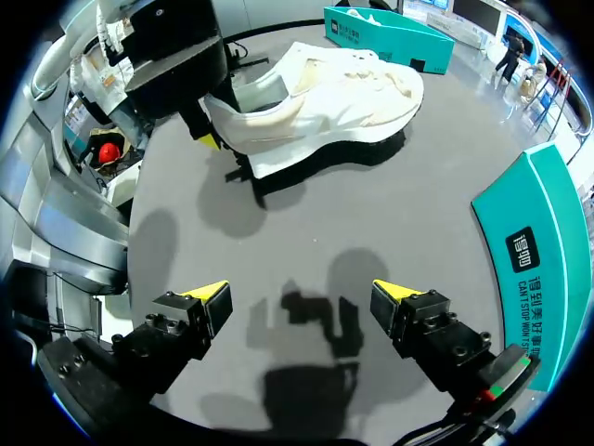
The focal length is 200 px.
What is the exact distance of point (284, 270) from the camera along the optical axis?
0.23 m

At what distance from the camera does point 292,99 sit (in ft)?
0.61

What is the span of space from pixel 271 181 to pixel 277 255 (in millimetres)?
110

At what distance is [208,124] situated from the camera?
188mm

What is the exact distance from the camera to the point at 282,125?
7.63 inches

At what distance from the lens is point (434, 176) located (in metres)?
0.26

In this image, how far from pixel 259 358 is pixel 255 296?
8.2 cm

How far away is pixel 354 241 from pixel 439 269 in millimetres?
128

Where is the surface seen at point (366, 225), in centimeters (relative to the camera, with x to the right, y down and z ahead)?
(8.6, 1.4, 24.2)

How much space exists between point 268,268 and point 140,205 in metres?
0.31

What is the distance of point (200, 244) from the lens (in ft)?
0.85

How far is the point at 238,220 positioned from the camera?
10.51 inches

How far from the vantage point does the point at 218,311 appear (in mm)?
91

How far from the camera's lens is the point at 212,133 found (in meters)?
0.20

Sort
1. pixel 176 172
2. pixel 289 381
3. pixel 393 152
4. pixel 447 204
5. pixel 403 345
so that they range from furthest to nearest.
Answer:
1. pixel 176 172
2. pixel 393 152
3. pixel 447 204
4. pixel 289 381
5. pixel 403 345

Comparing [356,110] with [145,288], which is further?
[145,288]

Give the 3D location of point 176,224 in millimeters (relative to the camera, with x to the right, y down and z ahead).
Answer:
(-201, 16, 278)

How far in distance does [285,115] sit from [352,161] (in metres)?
0.14

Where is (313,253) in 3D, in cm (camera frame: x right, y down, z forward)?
(1.8, 4.7, 23.8)

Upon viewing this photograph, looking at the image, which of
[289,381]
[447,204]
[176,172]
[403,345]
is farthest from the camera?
[176,172]

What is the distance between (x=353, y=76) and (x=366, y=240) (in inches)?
8.26

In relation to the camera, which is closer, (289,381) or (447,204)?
(289,381)

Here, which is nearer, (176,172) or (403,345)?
(403,345)
